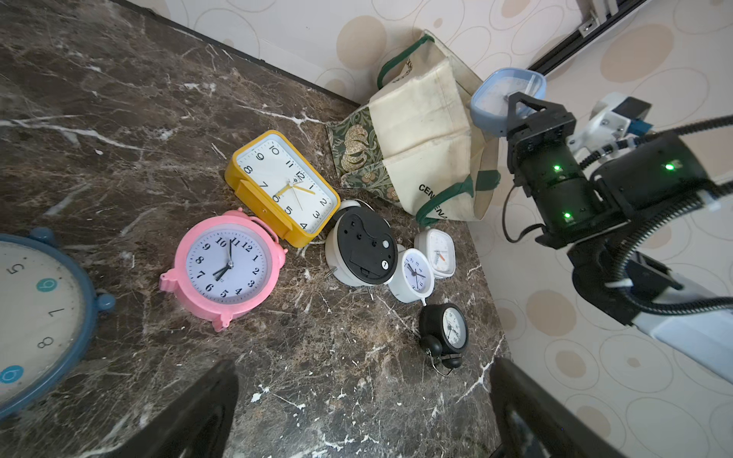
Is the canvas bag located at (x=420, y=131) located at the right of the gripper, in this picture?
Yep.
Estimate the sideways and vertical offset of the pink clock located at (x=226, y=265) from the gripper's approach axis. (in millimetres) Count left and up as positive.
152, -75
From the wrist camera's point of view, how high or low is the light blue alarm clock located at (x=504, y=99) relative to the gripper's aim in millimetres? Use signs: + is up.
77
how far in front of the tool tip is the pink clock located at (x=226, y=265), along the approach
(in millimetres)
175
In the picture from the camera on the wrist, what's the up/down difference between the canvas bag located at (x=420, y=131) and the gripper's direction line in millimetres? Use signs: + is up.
31
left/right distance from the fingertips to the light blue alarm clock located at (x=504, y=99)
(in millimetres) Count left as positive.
-209
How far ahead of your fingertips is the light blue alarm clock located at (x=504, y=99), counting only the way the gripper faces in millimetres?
357
